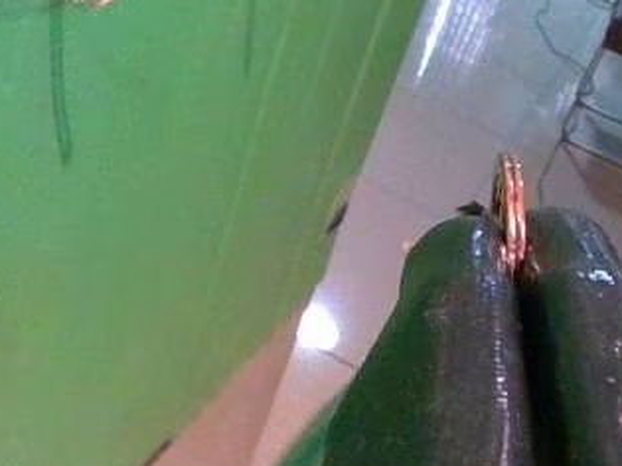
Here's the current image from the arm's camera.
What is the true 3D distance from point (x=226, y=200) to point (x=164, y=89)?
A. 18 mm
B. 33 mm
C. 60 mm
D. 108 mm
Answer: D
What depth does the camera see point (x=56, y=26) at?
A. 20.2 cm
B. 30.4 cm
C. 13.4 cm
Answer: A
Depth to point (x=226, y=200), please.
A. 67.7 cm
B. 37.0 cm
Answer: B
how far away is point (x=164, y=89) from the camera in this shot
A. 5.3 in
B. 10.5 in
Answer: B
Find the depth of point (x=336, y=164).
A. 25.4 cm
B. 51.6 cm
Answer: B
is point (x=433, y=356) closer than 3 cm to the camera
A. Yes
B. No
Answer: B
